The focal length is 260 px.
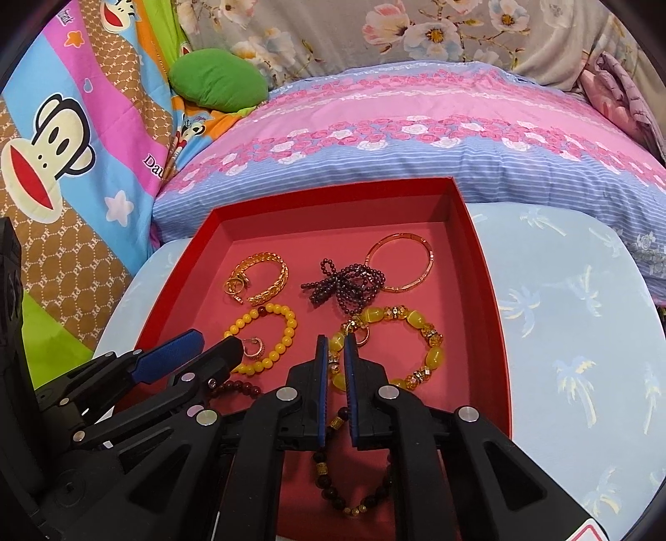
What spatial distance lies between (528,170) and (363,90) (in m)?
0.49

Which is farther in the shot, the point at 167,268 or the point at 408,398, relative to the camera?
the point at 167,268

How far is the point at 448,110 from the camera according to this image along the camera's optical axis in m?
0.34

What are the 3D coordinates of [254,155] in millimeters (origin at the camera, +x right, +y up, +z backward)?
(-124, 193, -354)

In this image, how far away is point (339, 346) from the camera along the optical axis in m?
0.17

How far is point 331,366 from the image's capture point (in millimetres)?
161

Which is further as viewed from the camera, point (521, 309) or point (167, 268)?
point (167, 268)

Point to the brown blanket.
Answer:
(63, 258)

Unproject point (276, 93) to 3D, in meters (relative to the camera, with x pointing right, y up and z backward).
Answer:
(-0.210, 0.678, -0.744)

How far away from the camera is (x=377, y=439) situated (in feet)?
0.21

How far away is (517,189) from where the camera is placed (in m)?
0.23

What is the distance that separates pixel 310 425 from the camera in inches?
2.65

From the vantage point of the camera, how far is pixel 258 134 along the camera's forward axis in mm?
428

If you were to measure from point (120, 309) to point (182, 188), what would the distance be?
8.98 inches

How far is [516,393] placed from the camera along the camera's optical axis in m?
0.12

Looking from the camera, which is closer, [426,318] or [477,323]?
[477,323]

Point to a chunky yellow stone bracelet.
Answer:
[433, 358]

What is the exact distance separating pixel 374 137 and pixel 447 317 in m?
0.26
